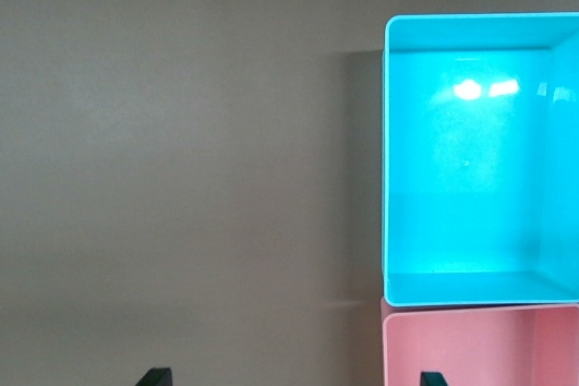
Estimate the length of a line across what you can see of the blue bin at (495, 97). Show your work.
Actual size ≈ 32.2 cm
Opposite edges: (496, 303), (498, 14)
Apparent size = √((498 - 496)² + (303 - 14)²) = 289 px
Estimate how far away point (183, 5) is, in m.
0.537
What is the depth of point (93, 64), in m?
0.549
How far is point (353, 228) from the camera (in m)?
0.581
